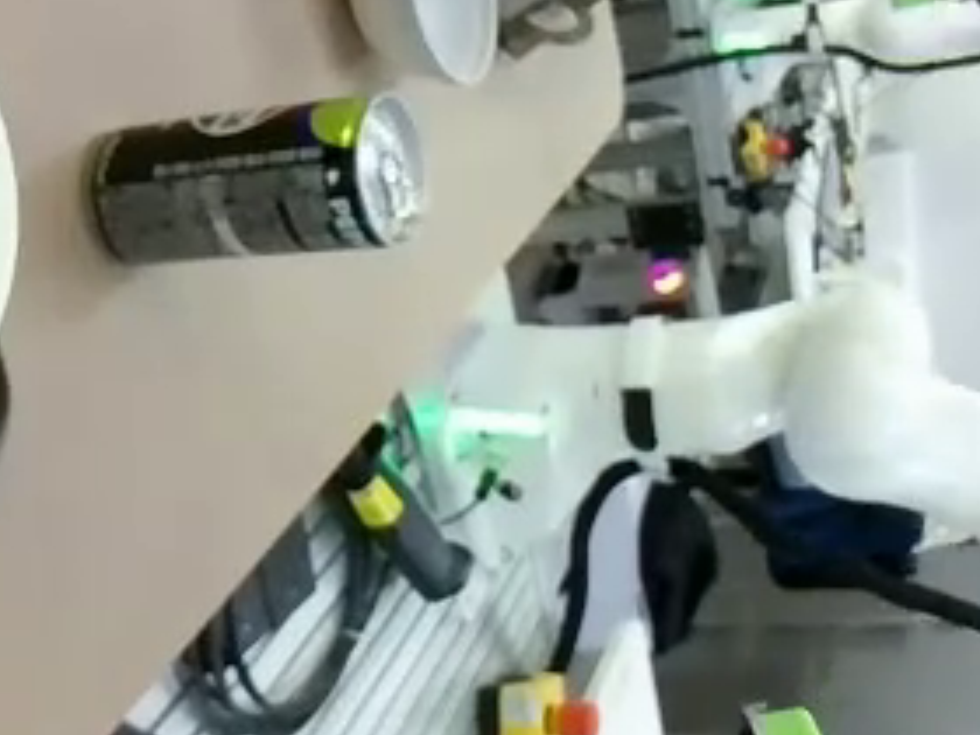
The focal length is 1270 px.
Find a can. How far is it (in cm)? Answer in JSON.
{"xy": [299, 176], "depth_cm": 40.8}
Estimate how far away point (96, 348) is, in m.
0.471
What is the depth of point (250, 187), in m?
0.417
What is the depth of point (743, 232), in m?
2.014
